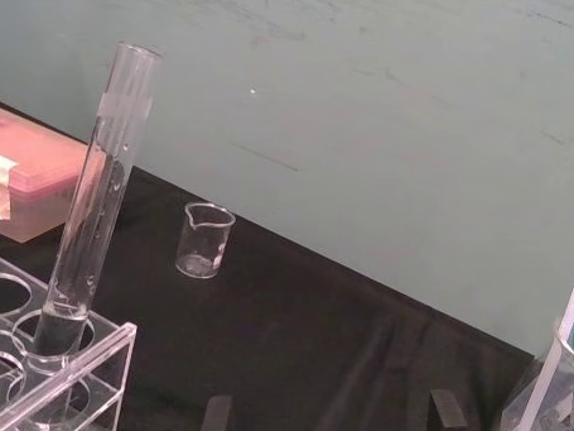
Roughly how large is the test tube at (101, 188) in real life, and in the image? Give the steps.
True size ≈ 12.8 cm
Edges: (54, 355), (141, 48)
Size in pixels = √((141 − 54)² + (355 − 48)²) = 319 px
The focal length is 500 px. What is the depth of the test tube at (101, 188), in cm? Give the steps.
Depth = focal length × true size ÷ size in pixels = 500 × 12.8 ÷ 319 = 20.1 cm
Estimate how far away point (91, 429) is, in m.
0.235
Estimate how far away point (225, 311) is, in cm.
36.9
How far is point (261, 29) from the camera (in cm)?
72.1
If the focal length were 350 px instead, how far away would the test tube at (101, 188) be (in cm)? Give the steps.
Depth = focal length × true size ÷ size in pixels = 350 × 12.8 ÷ 319 = 14.0 cm
